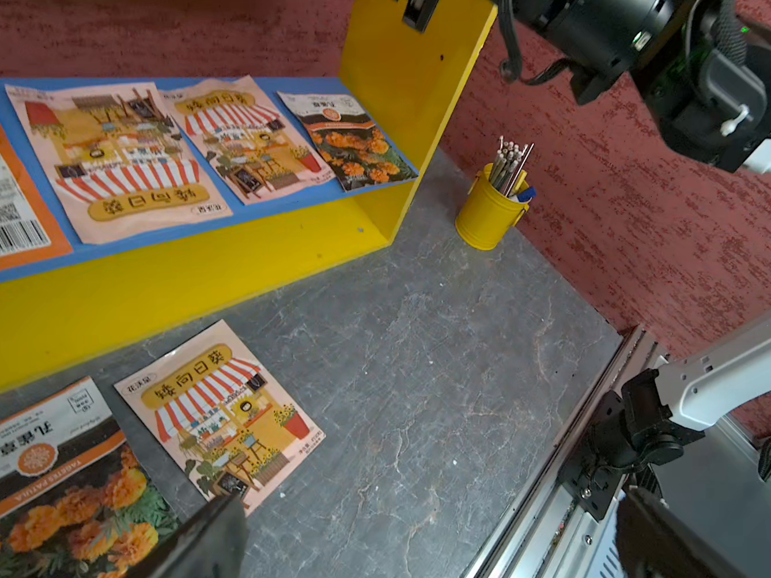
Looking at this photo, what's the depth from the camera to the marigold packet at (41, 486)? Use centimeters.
31.3 cm
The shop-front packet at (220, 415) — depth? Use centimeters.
39.6 cm
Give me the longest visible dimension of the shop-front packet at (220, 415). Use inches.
6.8 in
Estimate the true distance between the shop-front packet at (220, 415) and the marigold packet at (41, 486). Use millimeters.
134 mm
